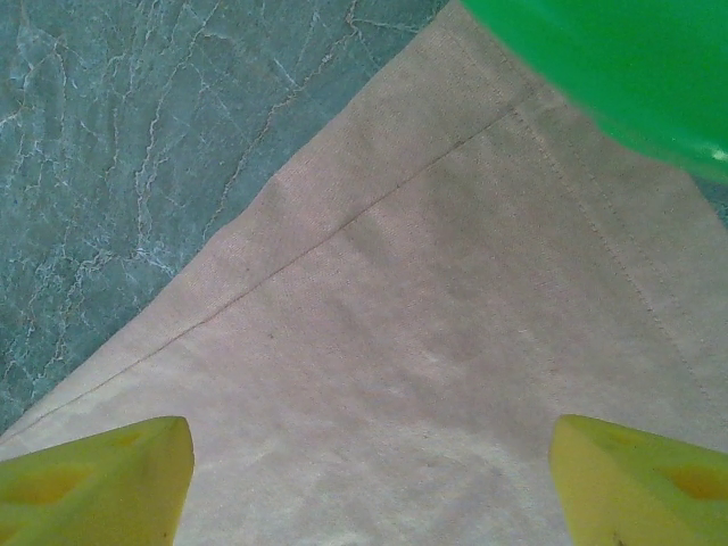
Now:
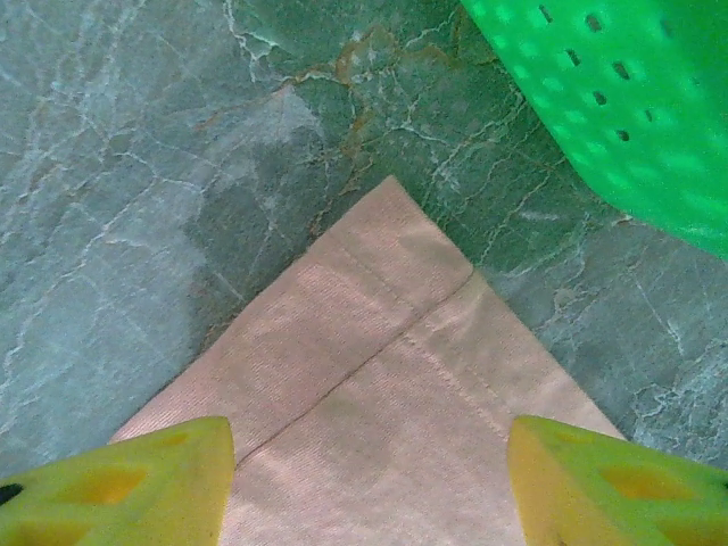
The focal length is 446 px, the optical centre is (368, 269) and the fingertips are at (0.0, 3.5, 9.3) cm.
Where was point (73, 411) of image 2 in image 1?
[187, 171]
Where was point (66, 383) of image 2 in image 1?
[183, 148]
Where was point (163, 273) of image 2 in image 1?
[240, 60]
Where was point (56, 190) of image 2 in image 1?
out of view
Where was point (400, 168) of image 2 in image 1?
out of view
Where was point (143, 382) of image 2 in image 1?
[228, 150]
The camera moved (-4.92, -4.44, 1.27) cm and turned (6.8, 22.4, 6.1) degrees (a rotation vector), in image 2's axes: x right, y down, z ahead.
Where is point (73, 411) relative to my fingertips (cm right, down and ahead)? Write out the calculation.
Match in image 1: (187, 171)
Lens distortion: small
Without the rotation = (187, 171) rotated by (-6.8, -22.4, -6.1) degrees = (-73, 241)
Disparity in y = 241 - 411 = -170 px
Pixels from centre = 241 - 269 = -28 px
Depth = (focal length × move down - pixels from centre × move ahead) / disparity = (446 × (-4.44) - (-28) × 1.27) / (-170) = (-1980.24 - (-35.56)) / (-170) = -1944.68 / (-170) = 11.4 cm
Right of the camera = (x - centre x) × depth / focal length = (73 - 368) × 11.4 / 446 = -7.5 cm
Down from the camera = (y - centre y) × depth / focal length = (411 - 269) × 11.4 / 446 = 3.6 cm
Offset = (right, down, depth) - fingertips = (-7.5, 3.6, 11.4) - (0.0, 3.5, 9.3) = (-7.5, 0.1, 2.1) cm
If I closed now, would that point be between the fingertips? no
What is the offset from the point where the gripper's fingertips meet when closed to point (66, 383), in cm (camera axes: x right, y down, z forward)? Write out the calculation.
Match in image 1: (183, 148)
Lens distortion: small
Without the rotation = (183, 148) rotated by (-6.8, -22.4, -6.1) degrees = (-81, 213)
Disparity in y = 213 - 383 = -170 px
Pixels from centre = 213 - 269 = -56 px
Depth = (focal length × move down - pixels from centre × move ahead) / disparity = (446 × (-4.44) - (-56) × 1.27) / (-170) = (-1980.24 - (-71.12)) / (-170) = -1909.12 / (-170) = 11.2 cm
Right of the camera = (x - centre x) × depth / focal length = (66 - 368) × 11.2 / 446 = -7.6 cm
Down from the camera = (y - centre y) × depth / focal length = (383 - 269) × 11.2 / 446 = 2.9 cm
Offset = (right, down, depth) - fingertips = (-7.6, 2.9, 11.2) - (0.0, 3.5, 9.3) = (-7.6, -0.6, 1.9) cm
If I closed now, would that point be between the fingertips? no
